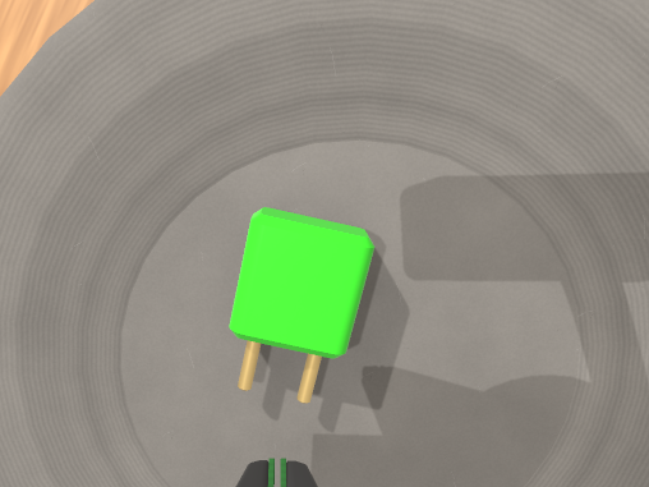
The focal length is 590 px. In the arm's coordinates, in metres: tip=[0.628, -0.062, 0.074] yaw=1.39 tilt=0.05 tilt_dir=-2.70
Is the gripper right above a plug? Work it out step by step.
Plug: pixel (299, 289)
Where the gripper would land: (286, 343)
Offset right in the image ≈ 0.003 m
Offset up in the image ≈ 0.017 m
Image right, in the arm's axes = (cos(yaw), sin(yaw)) = (cos(1.39), sin(1.39)) = (0.180, 0.984)
Image up, in the arm's axes = (-sin(yaw), cos(yaw)) = (-0.984, 0.180)
Move = offset right × image right + offset up × image up = 0.003 × (0.180, 0.984) + 0.017 × (-0.984, 0.180) = (-0.016, 0.006) m
New position = tip + move = (0.628, -0.062) + (-0.016, 0.006) = (0.612, -0.056) m
Distance to move = √((-0.016)² + 0.006²) = 0.017 m
Lined up (within 0.02 m)? 0.017 < 0.02, so yes
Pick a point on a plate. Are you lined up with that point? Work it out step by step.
Plate: pixel (488, 334)
Where the gripper would land: (286, 343)
Offset right in the image ≈ 0.064 m
Offset up in the image ≈ -0.003 m
Image right, in the arm's axes = (cos(yaw), sin(yaw)) = (cos(1.39), sin(1.39)) = (0.180, 0.984)
Image up, in the arm's axes = (-sin(yaw), cos(yaw)) = (-0.984, 0.180)
Move = offset right × image right + offset up × image up = 0.064 × (0.180, 0.984) + (-0.003) × (-0.984, 0.180) = (0.014, 0.062) m
New position = tip + move = (0.628, -0.062) + (0.014, 0.062) = (0.642, 0.000) m
Distance to move = √(0.014² + 0.062²) = 0.064 m
Lined up (within 0.02 m)? 0.064 ≥ 0.02, so no
